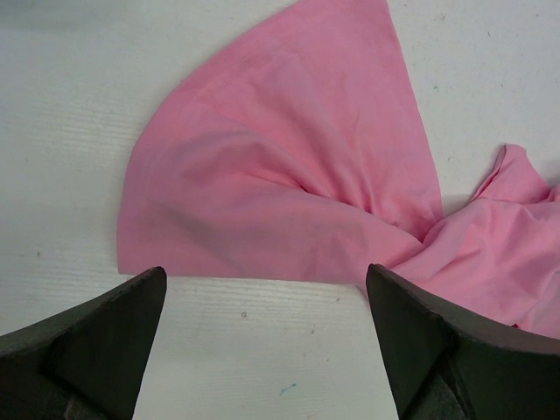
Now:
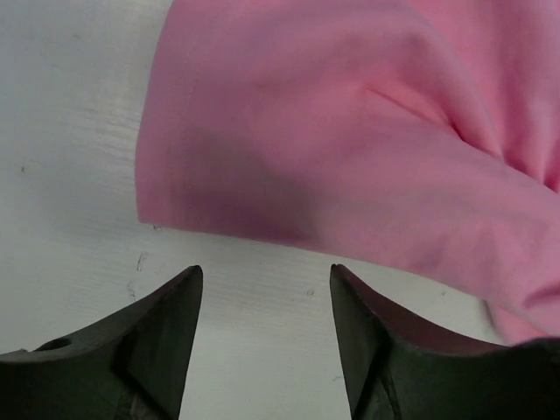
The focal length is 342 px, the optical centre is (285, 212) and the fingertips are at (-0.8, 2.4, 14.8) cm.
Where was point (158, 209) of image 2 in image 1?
[132, 261]
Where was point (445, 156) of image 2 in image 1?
[294, 199]
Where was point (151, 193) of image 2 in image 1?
[127, 250]
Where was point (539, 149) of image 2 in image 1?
[352, 191]
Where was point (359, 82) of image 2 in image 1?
[240, 171]
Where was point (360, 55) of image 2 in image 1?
[234, 156]
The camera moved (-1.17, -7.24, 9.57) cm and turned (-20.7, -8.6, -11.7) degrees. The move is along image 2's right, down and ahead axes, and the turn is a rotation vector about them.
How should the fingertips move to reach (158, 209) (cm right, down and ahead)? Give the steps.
Same point in image 1: (132, 261)
Lens distortion: small
Corrected for the turn = (132, 261) rotated by (20.7, 8.6, 11.7) degrees = (193, 111)
Shift in y = 111 - 209 = -98 px
Pixels from centre = 111 - 212 = -101 px
Depth = (focal length · move down - pixels from centre · move ahead) / shift = (342 · (-7.24) - (-101) · 9.57) / (-98) = (-2476.08 - (-966.57)) / (-98) = -1509.51 / (-98) = 15.4 cm
Right of the camera = (x - centre x) · depth / focal length = (158 - 285) · 15.4 / 342 = -5.7 cm
Down from the camera = (y - centre y) · depth / focal length = (209 - 212) · 15.4 / 342 = -0.1 cm
From the fingertips = (right, down, depth) - fingertips = (-5.7, -0.1, 15.4) - (-0.8, 2.4, 14.8) = (-4.9, -2.5, 0.6) cm
Would the fingertips close on that exact spot? no
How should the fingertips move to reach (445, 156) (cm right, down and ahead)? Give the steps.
Same point in image 1: (294, 199)
Lens distortion: small
Corrected for the turn = (294, 199) rotated by (20.7, 8.6, 11.7) degrees = (365, 75)
Shift in y = 75 - 156 = -81 px
Pixels from centre = 75 - 212 = -137 px
Depth = (focal length · move down - pixels from centre · move ahead) / shift = (342 · (-7.24) - (-137) · 9.57) / (-81) = (-2476.08 - (-1311.09)) / (-81) = -1164.99 / (-81) = 14.4 cm
Right of the camera = (x - centre x) · depth / focal length = (445 - 285) · 14.4 / 342 = 6.7 cm
Down from the camera = (y - centre y) · depth / focal length = (156 - 212) · 14.4 / 342 = -2.4 cm
From the fingertips = (right, down, depth) - fingertips = (6.7, -2.4, 14.4) - (-0.8, 2.4, 14.8) = (7.5, -4.8, -0.4) cm
Would the fingertips close on that exact spot? no
